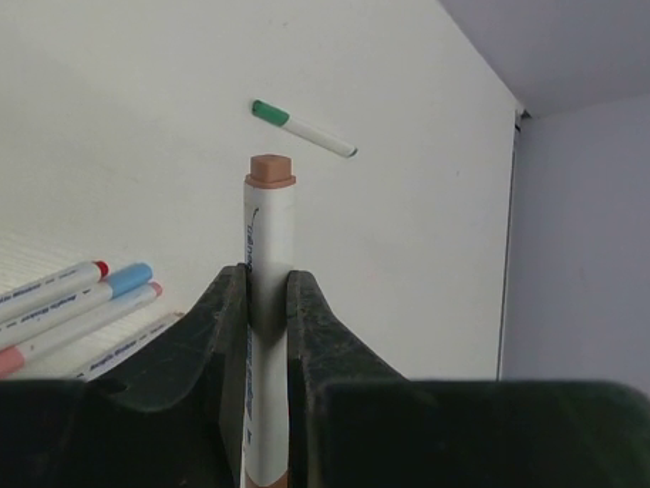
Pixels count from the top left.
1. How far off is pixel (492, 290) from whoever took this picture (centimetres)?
73.0 centimetres
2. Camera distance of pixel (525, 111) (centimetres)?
87.5 centimetres
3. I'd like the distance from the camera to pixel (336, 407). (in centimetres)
3.9 centimetres
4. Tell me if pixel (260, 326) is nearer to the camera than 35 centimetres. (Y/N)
Y
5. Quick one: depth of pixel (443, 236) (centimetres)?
64.4 centimetres
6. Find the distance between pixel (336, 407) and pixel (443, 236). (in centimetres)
62.0 centimetres
